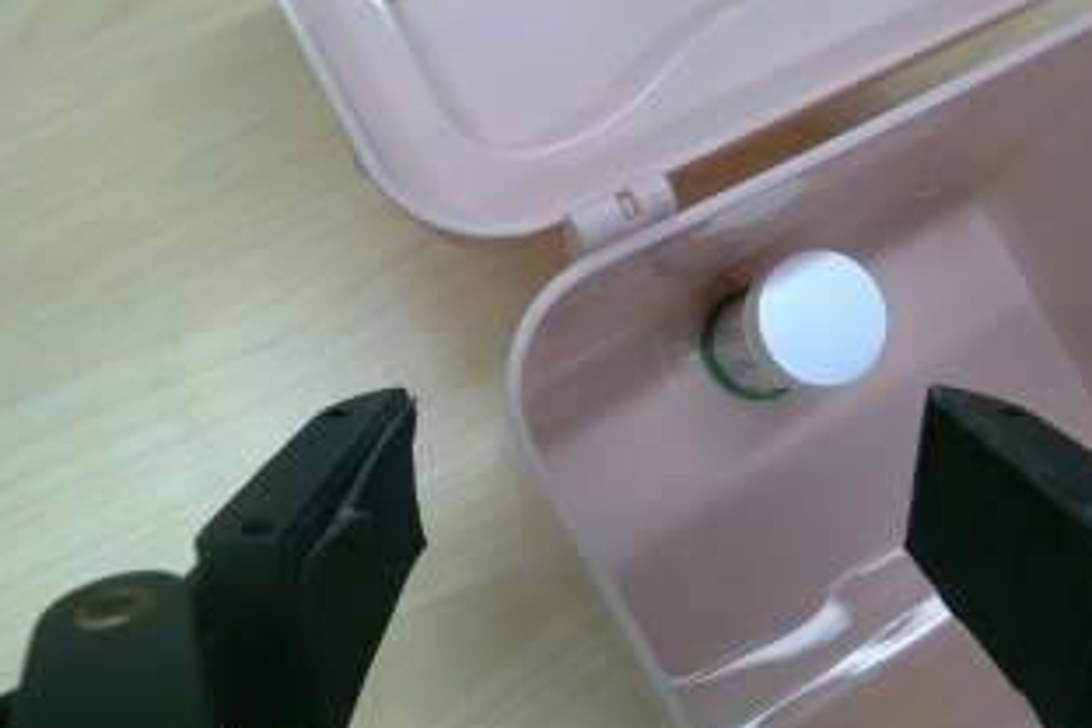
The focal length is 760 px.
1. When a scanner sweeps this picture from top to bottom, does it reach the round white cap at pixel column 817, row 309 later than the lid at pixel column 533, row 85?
yes
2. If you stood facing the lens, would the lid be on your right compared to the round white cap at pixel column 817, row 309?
yes
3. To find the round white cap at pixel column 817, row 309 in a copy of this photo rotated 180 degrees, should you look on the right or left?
left
